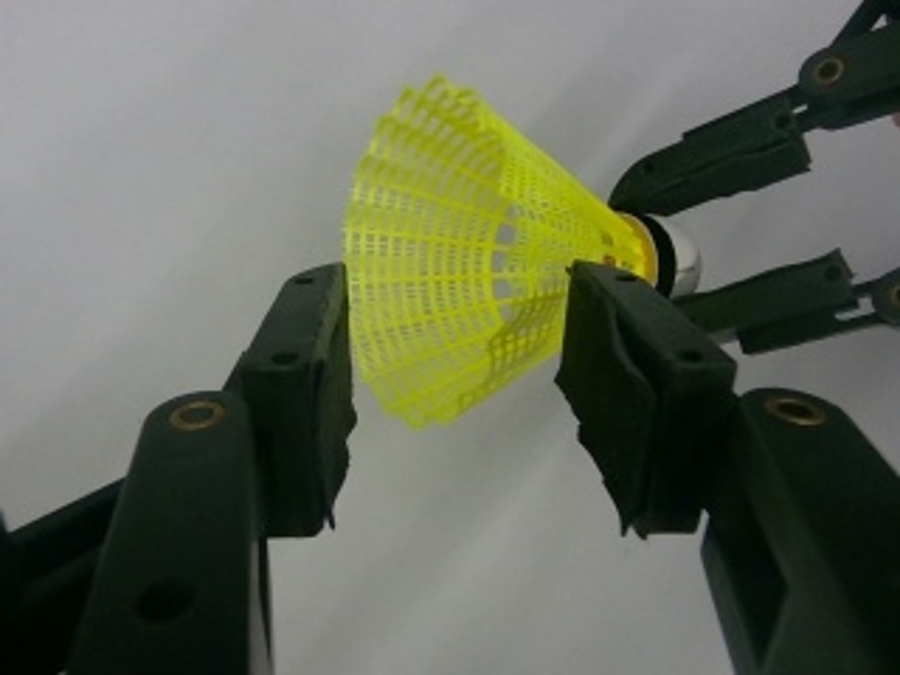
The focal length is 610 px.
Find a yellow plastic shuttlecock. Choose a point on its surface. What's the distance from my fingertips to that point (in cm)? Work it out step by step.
Where the fingertips would meet: pixel (470, 348), depth ≈ 11.2 cm
Yellow plastic shuttlecock: pixel (476, 217), depth ≈ 12.7 cm
Ahead = object depth − fingertip depth = 12.7 − 11.2 = 1.5 cm
Right of the fingertips ≈ 0.3 cm
Down from the fingertips ≈ -2.7 cm
Straight-line distance = √(ahead² + right² + down²) = √(1.5² + 0.3² + (-2.7)²) = 3.1 cm
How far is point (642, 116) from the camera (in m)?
0.23
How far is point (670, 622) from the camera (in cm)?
19.7
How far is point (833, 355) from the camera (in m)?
0.23
